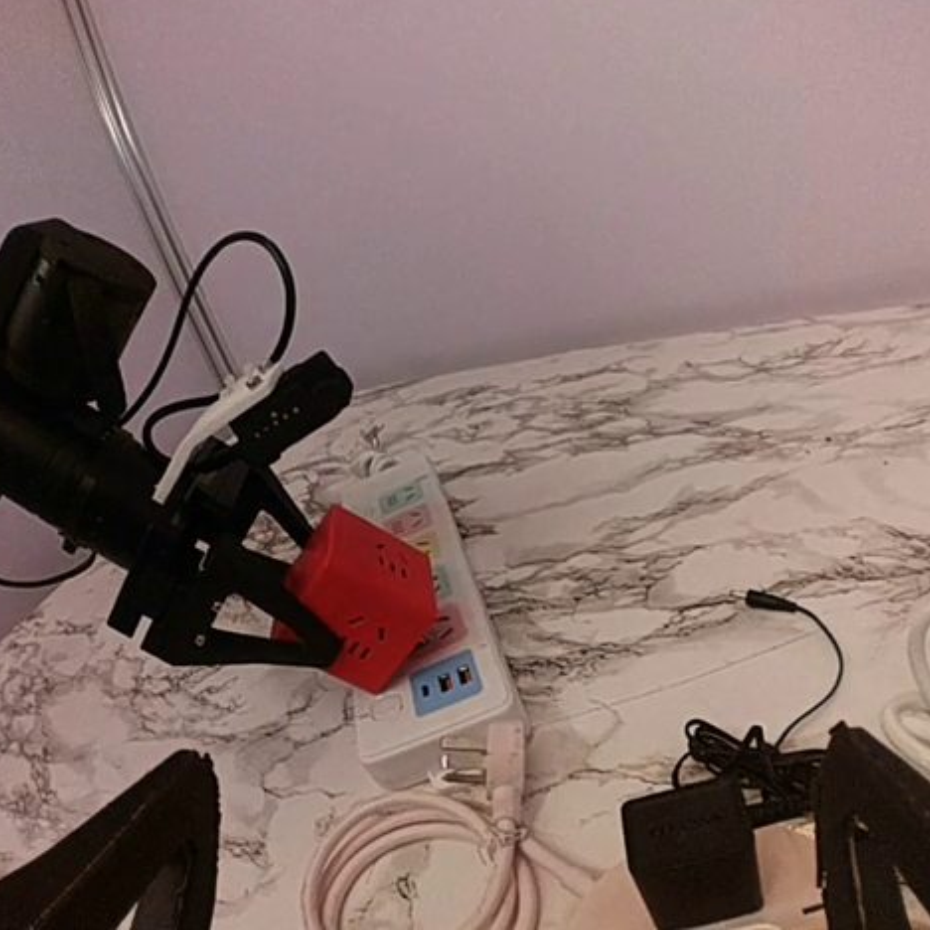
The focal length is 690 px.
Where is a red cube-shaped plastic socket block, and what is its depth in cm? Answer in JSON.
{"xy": [366, 583], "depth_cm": 30.2}
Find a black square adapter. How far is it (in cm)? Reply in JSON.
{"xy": [688, 835], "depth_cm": 15.9}
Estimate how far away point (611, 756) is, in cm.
27.9
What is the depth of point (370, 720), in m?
0.31
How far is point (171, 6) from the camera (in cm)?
72.9
